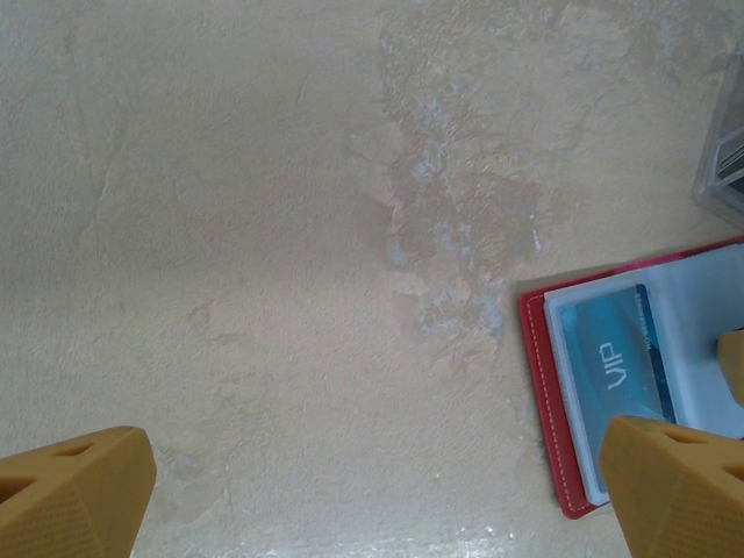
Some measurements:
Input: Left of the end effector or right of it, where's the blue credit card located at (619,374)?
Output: Right
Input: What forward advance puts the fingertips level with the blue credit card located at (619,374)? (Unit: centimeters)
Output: 10.1 cm
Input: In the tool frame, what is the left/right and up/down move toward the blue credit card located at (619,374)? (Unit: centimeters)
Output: Right by 11.7 cm / down by 6.2 cm
